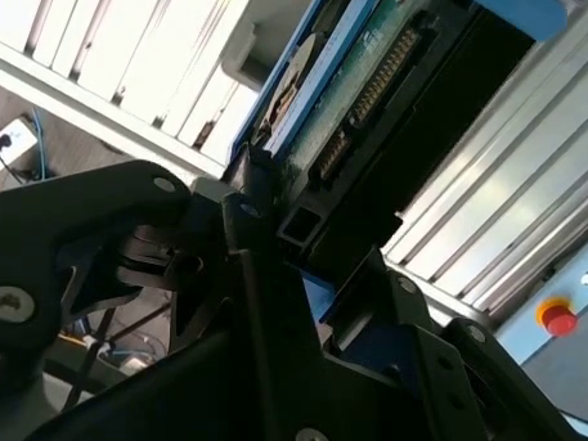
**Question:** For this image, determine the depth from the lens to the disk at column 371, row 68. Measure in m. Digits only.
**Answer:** 0.117

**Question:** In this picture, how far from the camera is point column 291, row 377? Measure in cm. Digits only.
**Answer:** 7.4

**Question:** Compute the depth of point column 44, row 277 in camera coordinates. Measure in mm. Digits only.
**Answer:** 72

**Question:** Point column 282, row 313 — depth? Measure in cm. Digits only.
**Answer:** 8.6

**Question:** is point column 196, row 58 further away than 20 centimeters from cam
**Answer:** yes

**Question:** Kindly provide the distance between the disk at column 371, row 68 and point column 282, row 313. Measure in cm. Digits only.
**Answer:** 6.1

